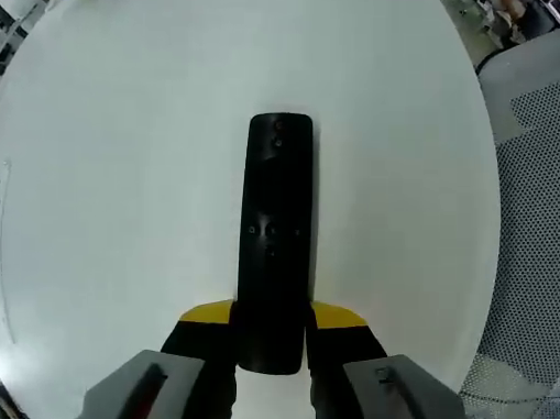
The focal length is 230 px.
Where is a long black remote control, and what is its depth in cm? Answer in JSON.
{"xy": [271, 305], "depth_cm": 10.3}
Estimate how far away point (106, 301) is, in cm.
12.7
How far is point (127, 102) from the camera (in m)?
0.159
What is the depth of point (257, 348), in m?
0.096
